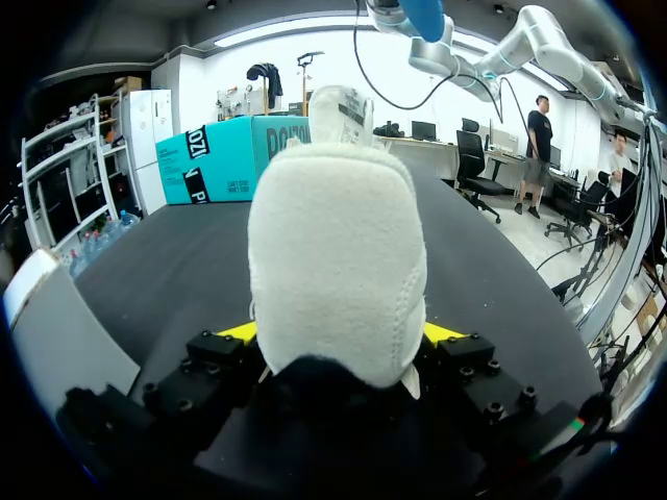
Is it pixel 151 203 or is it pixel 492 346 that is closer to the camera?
pixel 492 346

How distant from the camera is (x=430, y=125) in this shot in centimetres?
248.8

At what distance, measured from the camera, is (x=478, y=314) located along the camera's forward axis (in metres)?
0.148

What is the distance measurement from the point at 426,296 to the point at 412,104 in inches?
125.69

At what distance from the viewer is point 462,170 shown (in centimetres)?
204.0

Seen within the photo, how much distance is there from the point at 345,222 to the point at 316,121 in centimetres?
7.5

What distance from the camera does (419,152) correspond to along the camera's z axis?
114.06 inches

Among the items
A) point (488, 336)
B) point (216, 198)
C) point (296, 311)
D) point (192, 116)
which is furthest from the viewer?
point (192, 116)

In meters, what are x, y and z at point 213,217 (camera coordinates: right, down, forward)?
(-0.211, -0.047, 0.326)

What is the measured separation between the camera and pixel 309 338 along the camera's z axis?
57 mm

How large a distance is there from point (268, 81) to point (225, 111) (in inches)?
47.38

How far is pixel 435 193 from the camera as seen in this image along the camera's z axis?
0.419 meters

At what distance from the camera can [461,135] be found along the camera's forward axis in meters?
1.922

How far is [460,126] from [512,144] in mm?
962

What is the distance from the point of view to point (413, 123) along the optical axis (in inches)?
98.85

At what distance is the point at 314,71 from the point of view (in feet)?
7.667

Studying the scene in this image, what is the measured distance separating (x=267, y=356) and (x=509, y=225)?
2.818 meters

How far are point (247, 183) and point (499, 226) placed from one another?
2.542 metres

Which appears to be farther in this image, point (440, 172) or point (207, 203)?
point (440, 172)

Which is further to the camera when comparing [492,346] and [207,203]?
[207,203]

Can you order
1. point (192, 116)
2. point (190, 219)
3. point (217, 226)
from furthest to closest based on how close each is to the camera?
point (192, 116) → point (190, 219) → point (217, 226)

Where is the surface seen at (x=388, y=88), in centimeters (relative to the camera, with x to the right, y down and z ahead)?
(68.4, -215.8, 240.1)

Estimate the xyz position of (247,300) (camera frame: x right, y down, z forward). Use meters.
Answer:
(-0.077, 0.047, 0.170)
